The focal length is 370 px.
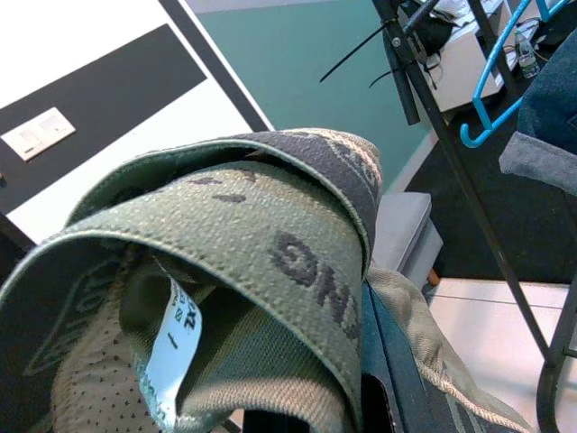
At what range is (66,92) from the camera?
951mm

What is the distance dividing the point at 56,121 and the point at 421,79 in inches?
35.28

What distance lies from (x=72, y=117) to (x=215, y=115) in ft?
1.31

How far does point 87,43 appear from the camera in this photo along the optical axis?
0.98 metres

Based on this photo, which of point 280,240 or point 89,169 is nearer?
point 280,240

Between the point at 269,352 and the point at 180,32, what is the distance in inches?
49.09

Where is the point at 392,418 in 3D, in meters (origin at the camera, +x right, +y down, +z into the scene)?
(0.018, 0.036, 0.063)

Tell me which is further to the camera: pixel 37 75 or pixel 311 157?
pixel 37 75

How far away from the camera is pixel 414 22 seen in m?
0.52

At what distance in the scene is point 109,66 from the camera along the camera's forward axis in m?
1.01

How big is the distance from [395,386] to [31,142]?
3.574 feet

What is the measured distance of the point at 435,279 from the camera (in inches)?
44.14

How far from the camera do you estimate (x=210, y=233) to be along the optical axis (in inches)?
2.34

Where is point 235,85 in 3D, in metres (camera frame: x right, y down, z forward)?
(-0.178, -0.419, 1.210)

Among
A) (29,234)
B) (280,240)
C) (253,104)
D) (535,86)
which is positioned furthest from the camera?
(253,104)

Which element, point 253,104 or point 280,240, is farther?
point 253,104

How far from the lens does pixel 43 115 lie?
92.2 cm

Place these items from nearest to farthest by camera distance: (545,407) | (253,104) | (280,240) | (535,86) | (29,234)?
1. (280,240)
2. (535,86)
3. (545,407)
4. (29,234)
5. (253,104)

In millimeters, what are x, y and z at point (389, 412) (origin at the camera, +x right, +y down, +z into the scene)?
(18, 35, 64)

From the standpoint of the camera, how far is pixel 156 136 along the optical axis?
3.489 feet

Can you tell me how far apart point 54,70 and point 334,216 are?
112.9 cm

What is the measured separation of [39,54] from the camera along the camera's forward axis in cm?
92.6

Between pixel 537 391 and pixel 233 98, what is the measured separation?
109.6 cm
